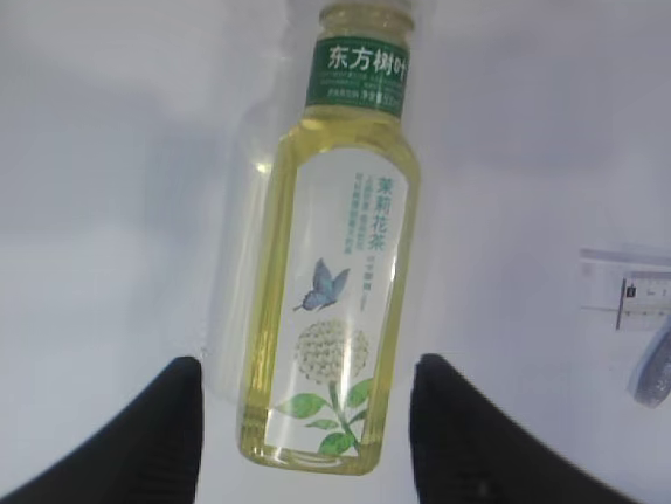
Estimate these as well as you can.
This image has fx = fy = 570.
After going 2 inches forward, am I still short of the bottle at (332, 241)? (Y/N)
Y.
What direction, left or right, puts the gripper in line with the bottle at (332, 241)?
right
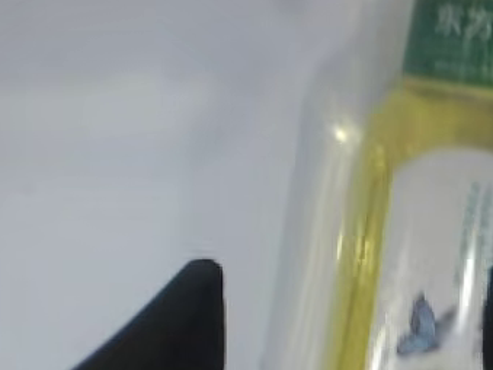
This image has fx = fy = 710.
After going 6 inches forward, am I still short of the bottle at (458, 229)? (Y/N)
N.
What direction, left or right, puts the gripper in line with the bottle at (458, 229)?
right
